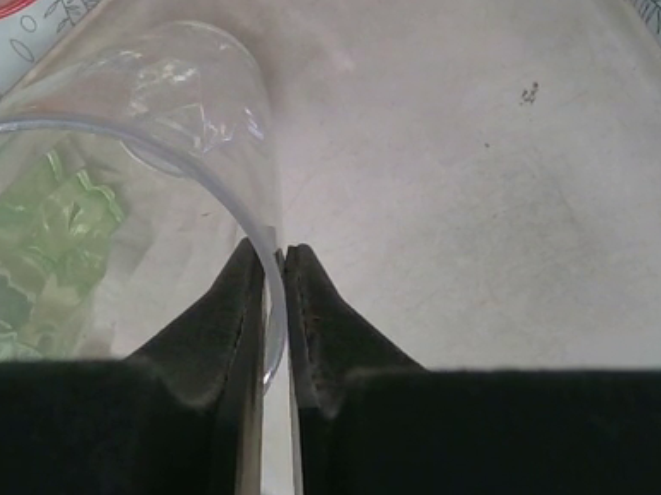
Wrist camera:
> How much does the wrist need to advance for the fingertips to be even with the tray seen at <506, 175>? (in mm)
87 millimetres.
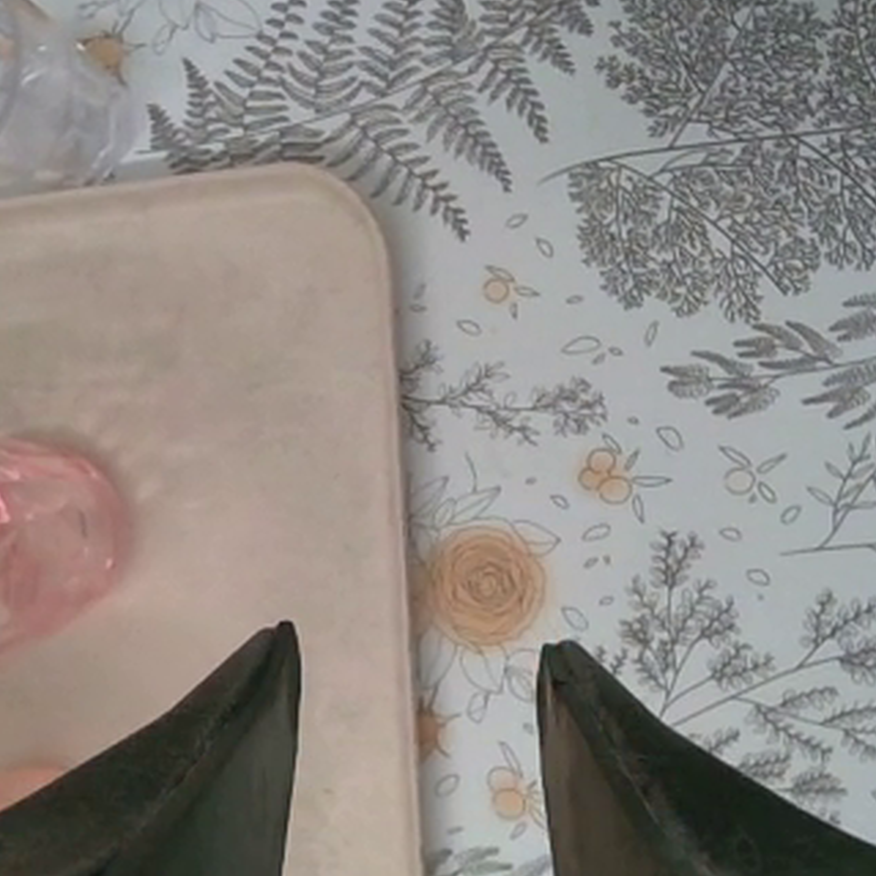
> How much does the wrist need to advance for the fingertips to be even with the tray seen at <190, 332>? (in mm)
199 millimetres.
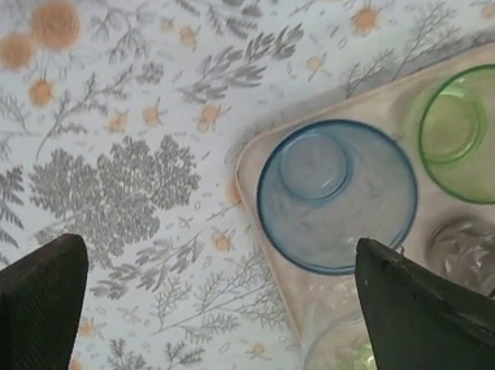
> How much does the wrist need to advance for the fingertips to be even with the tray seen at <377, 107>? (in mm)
215 millimetres.
